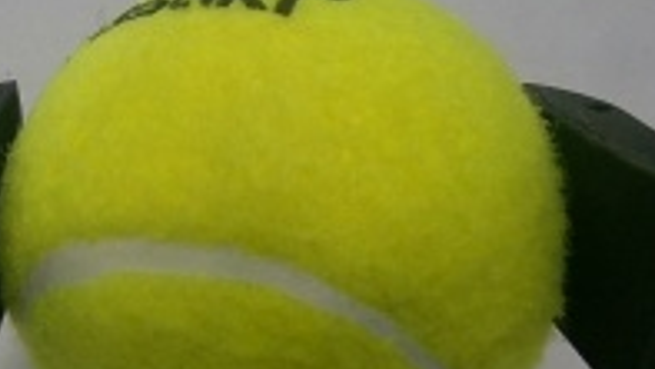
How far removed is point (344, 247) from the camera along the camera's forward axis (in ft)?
0.234

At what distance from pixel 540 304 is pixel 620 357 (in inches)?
0.58

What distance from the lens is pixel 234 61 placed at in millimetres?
77

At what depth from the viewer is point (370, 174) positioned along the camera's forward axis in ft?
0.241

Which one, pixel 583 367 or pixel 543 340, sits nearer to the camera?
pixel 543 340

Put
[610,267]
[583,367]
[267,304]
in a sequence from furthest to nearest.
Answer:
[583,367]
[610,267]
[267,304]

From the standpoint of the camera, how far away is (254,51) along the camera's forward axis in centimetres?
7.7

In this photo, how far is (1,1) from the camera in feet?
0.471

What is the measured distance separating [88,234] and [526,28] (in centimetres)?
13.3

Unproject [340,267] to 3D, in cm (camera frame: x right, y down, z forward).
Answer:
(0.1, 0.8, 7.1)

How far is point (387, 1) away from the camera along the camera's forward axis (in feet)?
0.289

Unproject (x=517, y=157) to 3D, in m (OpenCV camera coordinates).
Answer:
(0.021, -0.003, 0.085)

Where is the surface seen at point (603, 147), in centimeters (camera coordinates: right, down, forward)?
(3.4, -0.5, 9.6)

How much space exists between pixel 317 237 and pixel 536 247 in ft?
0.092

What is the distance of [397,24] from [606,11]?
0.118 meters

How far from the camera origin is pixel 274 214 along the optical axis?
0.071 metres

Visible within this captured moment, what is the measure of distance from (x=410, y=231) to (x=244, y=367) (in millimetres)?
22

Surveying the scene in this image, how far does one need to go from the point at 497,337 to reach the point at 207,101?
4.0 centimetres

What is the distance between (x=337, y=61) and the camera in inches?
3.06

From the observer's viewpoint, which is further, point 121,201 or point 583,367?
point 583,367

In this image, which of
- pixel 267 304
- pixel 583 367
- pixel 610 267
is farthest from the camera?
pixel 583 367

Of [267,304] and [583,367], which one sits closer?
[267,304]

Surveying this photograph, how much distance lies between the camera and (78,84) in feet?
0.264
